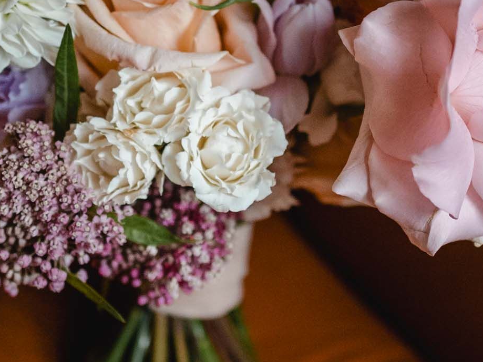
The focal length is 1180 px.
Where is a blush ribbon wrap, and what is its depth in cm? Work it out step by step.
Location: (218, 287)
Endpoints: (187, 320), (252, 226)
Span in pixels = √((252 - 187)² + (320 - 226)²) = 114 px
Physical span ≈ 5.0 cm
Distance from the camera = focal length · physical span / span in pixels = 1180 · 5.0 / 114 = 51.8 cm
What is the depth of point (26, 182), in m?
0.378
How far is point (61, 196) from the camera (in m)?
0.380
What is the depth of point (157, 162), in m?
0.382
